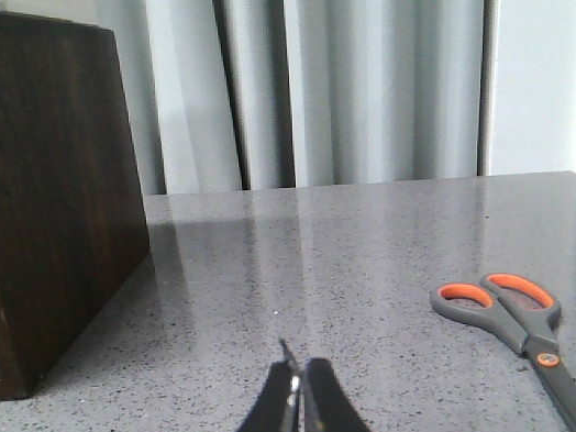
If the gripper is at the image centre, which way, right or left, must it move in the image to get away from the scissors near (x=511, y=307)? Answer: Left.
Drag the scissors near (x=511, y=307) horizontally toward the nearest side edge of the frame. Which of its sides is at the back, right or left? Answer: Left.
